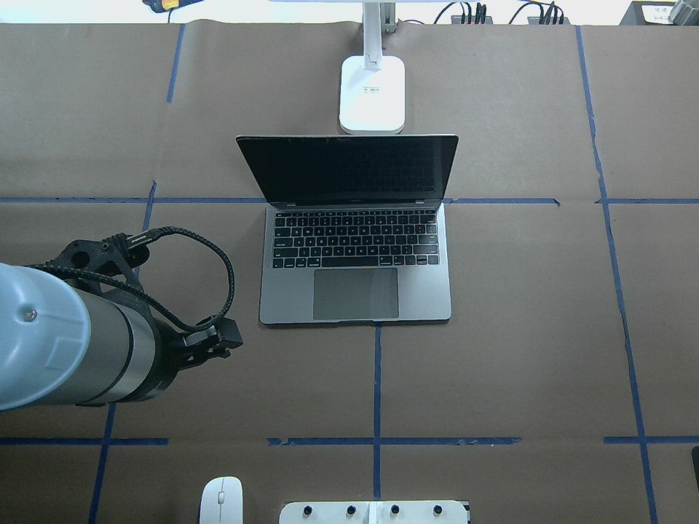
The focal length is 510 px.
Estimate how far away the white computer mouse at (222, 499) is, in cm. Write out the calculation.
Edge pixels: (200, 499), (243, 499)
True size ≈ 5.9 cm
Size in the image = 243 − 200 = 43 px
Distance = focal length × true size / size in the image = 510 × 5.9 / 43 = 70.0 cm
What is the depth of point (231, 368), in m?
0.79
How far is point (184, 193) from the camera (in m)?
0.90
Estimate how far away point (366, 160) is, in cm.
90.3
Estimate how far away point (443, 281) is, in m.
0.84
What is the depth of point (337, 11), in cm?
119.5
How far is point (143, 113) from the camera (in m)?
0.96
